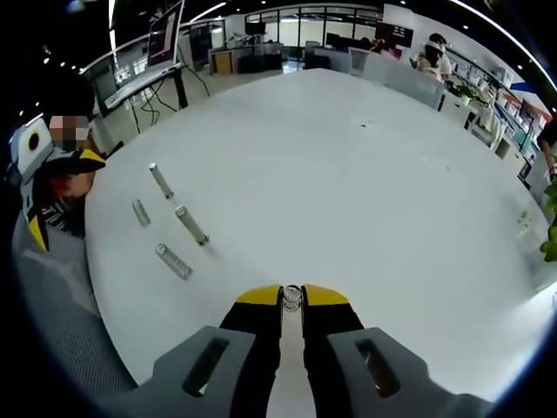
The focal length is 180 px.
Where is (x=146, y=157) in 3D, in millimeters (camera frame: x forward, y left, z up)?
(310, 305, 108)

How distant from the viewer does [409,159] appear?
29.2 centimetres

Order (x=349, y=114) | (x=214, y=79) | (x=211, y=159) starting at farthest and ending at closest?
(x=214, y=79)
(x=349, y=114)
(x=211, y=159)

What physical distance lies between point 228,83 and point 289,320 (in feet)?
12.542

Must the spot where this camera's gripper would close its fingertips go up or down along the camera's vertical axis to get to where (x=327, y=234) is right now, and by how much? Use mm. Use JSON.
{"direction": "up", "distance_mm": 31}

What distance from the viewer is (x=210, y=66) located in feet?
10.741

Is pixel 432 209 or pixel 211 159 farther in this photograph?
pixel 211 159

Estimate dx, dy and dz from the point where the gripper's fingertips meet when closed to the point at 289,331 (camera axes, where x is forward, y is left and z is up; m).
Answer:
(0.009, 0.001, -0.047)

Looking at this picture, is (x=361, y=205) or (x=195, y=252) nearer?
(x=195, y=252)

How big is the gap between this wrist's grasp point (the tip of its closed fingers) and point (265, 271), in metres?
0.052

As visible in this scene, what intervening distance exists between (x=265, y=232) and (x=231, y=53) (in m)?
4.737

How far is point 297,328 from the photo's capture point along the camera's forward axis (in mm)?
136

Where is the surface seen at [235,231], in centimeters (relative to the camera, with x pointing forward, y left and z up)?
(20.0, 5.6, -2.7)

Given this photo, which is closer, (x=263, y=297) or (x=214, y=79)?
(x=263, y=297)

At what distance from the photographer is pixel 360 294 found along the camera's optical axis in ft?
0.502

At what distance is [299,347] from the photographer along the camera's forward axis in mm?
125

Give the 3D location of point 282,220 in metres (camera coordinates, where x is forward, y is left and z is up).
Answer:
(0.208, 0.004, -0.016)

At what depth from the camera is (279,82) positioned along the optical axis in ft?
1.913

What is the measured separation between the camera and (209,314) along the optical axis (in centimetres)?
14.2

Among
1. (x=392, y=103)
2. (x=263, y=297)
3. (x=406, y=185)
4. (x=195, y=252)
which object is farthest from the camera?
(x=392, y=103)

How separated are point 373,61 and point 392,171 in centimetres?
94.0

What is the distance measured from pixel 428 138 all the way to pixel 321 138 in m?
0.327

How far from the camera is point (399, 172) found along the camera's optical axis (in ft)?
0.869

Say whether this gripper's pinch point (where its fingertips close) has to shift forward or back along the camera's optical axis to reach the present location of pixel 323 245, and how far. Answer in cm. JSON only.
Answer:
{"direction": "forward", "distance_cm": 6.3}

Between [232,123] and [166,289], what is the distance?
34.7 cm

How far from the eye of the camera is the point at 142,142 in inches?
14.06

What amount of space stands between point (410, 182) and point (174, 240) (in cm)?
35.3
